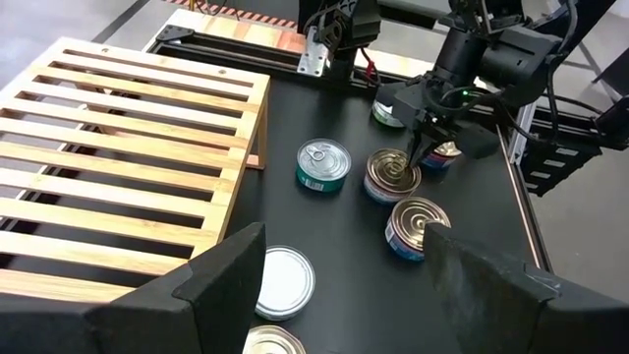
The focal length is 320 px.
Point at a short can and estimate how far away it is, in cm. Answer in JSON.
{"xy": [391, 181], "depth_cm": 48.9}
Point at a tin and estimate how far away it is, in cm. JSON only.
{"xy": [324, 158], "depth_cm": 50.3}
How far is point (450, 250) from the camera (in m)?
0.087
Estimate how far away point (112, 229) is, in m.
0.252
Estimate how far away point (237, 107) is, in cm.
35.2
